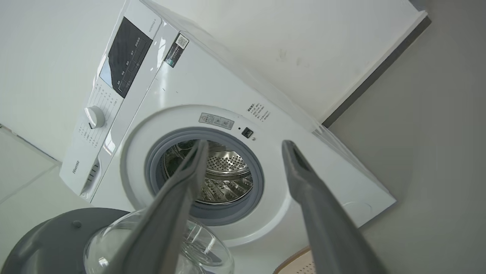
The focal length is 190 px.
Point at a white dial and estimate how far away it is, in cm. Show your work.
Location: (95, 115)
Opposite edges: (92, 106), (97, 127)
Size in pixels = √((97 − 92)² + (127 − 106)²) = 22 px
Actual size ≈ 5.5 cm
Distance from the camera = focal length × actual size ÷ size in pixels = 190 × 5.5 ÷ 22 = 47.5 cm
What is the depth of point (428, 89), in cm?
65.5
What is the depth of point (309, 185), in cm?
8.0
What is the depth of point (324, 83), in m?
0.952
